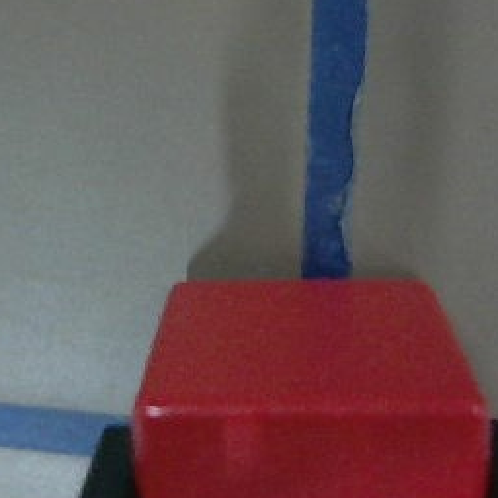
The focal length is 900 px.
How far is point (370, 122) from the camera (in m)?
0.165
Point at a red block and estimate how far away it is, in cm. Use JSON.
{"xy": [313, 418], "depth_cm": 12.6}
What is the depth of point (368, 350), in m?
0.143
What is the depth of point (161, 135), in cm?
17.1
